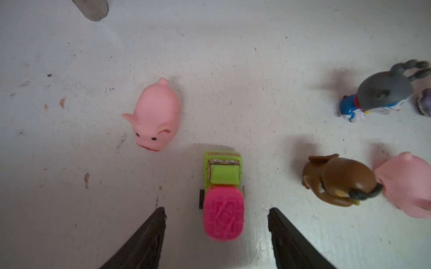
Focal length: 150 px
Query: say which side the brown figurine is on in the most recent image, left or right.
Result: right
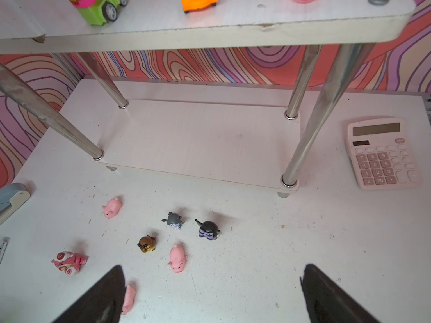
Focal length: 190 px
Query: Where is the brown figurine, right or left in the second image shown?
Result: left
